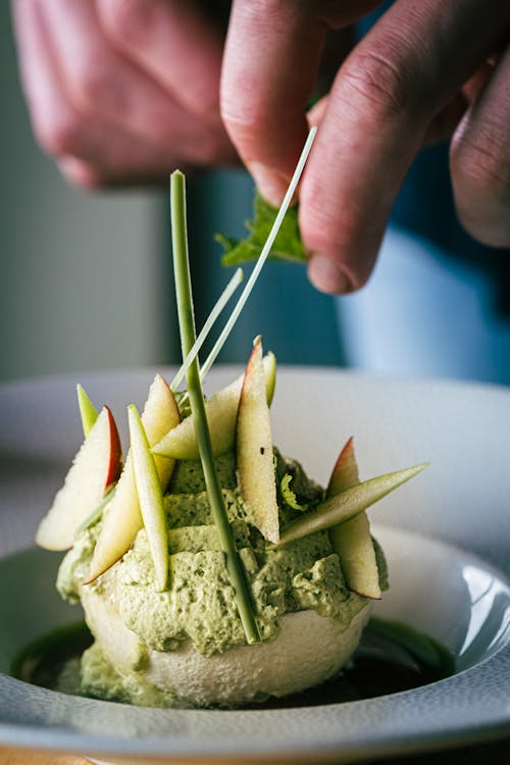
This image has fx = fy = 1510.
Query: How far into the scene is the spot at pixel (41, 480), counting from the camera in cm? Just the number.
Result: 39.3
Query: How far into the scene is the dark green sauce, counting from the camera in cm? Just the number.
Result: 32.0
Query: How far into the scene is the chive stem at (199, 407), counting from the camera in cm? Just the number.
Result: 28.5
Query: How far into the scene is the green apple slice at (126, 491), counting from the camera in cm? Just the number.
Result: 30.5
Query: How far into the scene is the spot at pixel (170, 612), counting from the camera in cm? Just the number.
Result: 29.7
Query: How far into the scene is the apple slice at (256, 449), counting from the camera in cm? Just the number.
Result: 30.8
